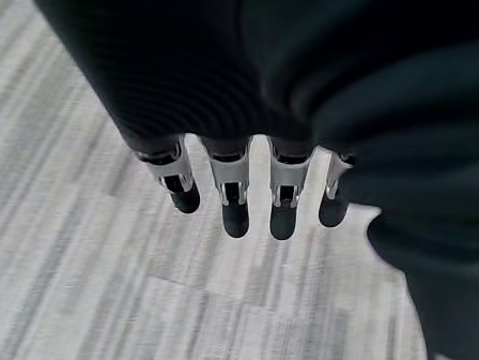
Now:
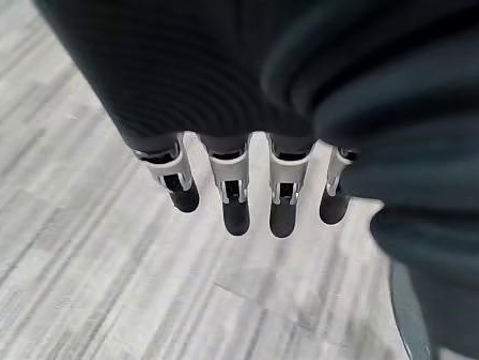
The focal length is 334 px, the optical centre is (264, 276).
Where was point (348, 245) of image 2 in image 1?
hidden
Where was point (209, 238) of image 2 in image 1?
[134, 225]
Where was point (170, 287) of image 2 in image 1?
[98, 284]
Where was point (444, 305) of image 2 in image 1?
on the gripper
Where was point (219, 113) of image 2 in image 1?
on the gripper
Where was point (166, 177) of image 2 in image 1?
on the gripper
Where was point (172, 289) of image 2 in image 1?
[100, 286]
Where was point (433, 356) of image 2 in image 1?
on the gripper
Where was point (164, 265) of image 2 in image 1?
[87, 261]
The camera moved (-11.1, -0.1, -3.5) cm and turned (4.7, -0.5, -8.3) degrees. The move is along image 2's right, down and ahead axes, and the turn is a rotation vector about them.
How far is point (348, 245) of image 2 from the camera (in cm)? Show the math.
Same point in image 1: hidden, so can't triangulate
Depth ≈ 73.4 cm
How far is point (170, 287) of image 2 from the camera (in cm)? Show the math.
Same point in image 1: (98, 284)
Lens distortion: small
With the camera's turn undone = (98, 284) rotated by (-4.7, 0.5, 8.3) degrees = (100, 287)
Shift in x = 100 - 170 = -70 px
Pixels from centre = 100 - 264 = -164 px
Depth = (focal length · move right - pixels from centre · move ahead) / shift = (334 · (-11.1) - (-164) · (-3.5)) / (-70) = (-3707.4 - 574) / (-70) = -4281.4 / (-70) = 61.2 cm
